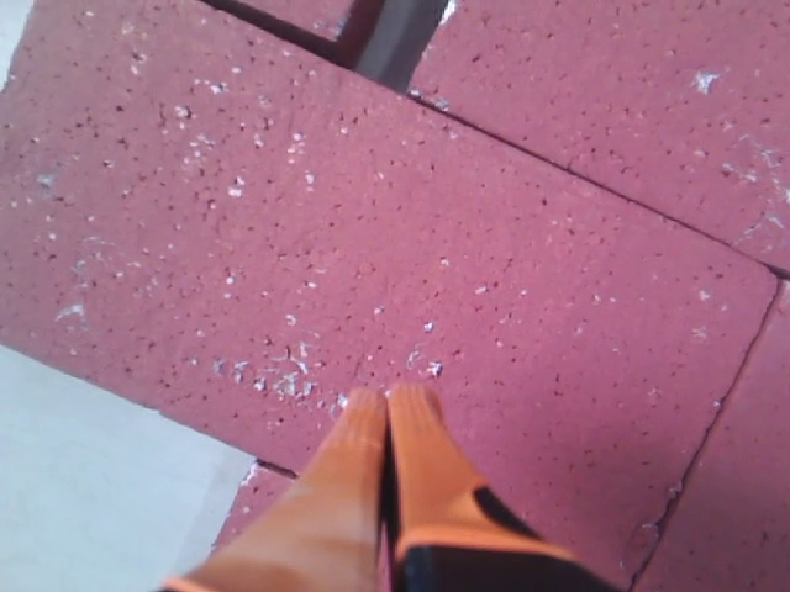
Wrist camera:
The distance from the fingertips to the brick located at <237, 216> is 0.093 m.
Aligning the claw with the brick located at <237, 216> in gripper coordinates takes 0.046 m to the left and 0.023 m up.
